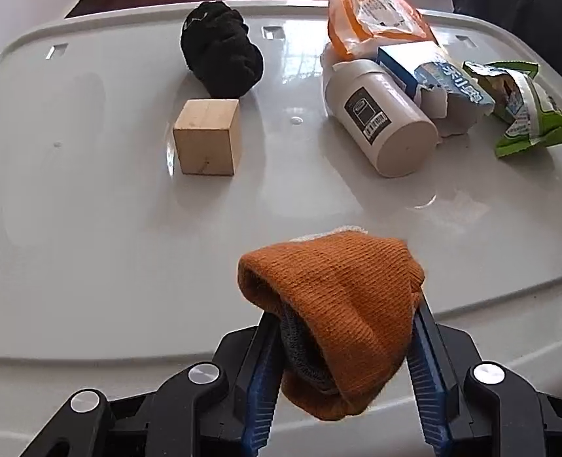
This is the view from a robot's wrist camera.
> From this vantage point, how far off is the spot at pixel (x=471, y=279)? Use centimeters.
19.7 cm
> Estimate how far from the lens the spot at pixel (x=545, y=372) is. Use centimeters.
15.8 cm
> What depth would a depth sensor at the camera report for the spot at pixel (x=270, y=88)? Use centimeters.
30.1 cm
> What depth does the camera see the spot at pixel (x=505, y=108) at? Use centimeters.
27.9 cm
